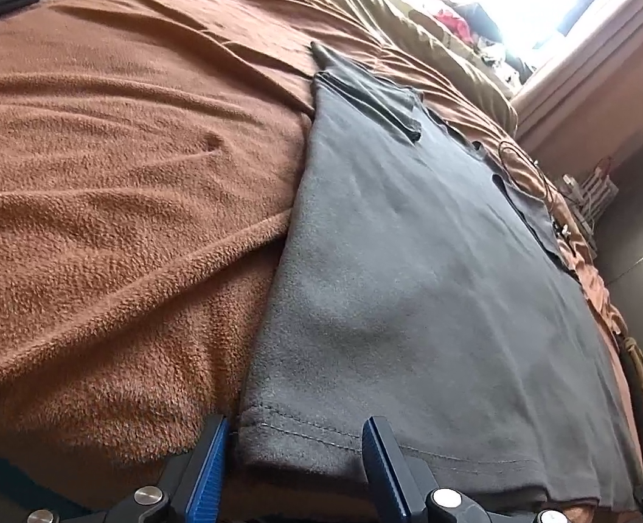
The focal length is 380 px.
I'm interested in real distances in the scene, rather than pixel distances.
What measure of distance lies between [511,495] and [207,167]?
226 mm

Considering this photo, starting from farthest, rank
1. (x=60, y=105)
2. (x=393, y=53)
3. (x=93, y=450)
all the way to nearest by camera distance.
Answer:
(x=393, y=53) → (x=60, y=105) → (x=93, y=450)

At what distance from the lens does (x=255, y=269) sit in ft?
0.494

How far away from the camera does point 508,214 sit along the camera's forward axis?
1.604ft

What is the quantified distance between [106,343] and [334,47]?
0.687 meters

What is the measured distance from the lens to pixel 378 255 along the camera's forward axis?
0.644 feet

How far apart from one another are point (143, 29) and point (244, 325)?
298 millimetres

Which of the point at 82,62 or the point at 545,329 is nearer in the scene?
the point at 82,62

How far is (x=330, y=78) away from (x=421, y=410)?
36.7cm

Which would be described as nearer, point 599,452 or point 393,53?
point 599,452

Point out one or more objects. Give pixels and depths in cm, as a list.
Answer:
- grey T-shirt (413, 294): 19.5 cm

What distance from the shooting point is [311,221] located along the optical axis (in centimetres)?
17.2

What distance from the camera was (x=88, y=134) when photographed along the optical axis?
0.494 feet

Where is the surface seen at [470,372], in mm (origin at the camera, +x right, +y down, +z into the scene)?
(82, 57, 186)

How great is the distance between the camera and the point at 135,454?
8.6cm

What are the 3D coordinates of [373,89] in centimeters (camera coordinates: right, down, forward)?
(7.5, -24.8, 49.4)

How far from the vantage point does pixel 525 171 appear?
0.832 m

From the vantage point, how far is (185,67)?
25.2 centimetres
